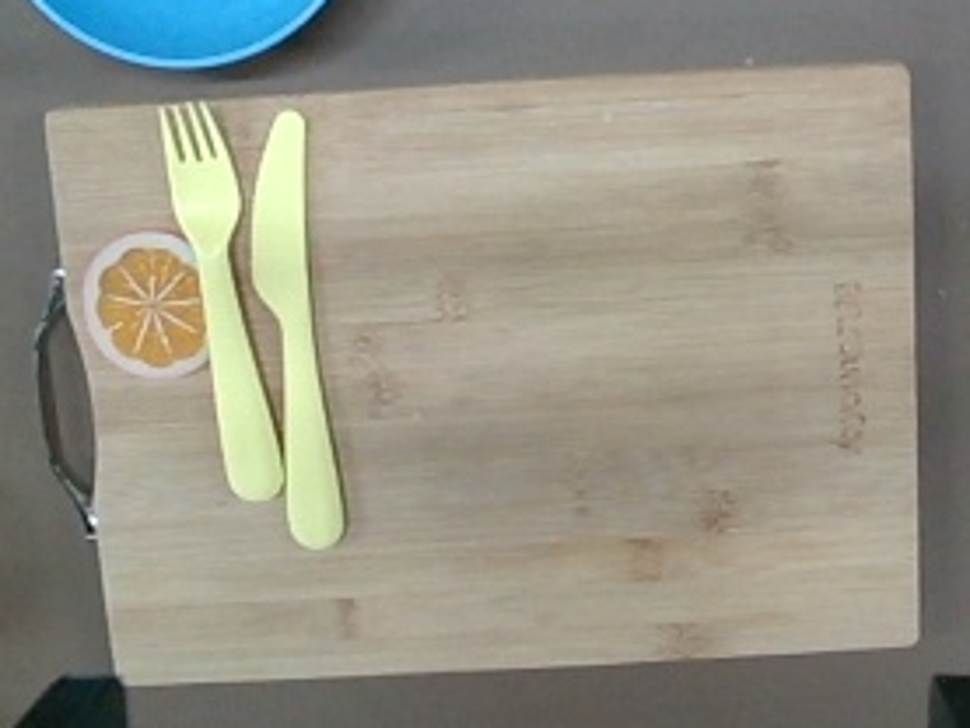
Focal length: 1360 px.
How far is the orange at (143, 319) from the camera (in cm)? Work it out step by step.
Actual span: about 5.7 cm
Opposite edges: (143, 232), (143, 376)
Span in pixels = 376 - 232 = 144 px
Depth = focal length * actual span / span in pixels = 1360 * 5.7 / 144 = 53.8 cm
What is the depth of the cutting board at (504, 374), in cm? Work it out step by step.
Actual span: about 32.2 cm
Opposite edges: (92, 395), (910, 355)
Span in pixels = sqrt((910 - 92)^2 + (395 - 355)^2) = 819 px
Depth = focal length * actual span / span in pixels = 1360 * 32.2 / 819 = 53.5 cm
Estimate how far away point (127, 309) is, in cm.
52.4
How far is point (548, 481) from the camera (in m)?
0.539
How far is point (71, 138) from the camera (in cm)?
51.7
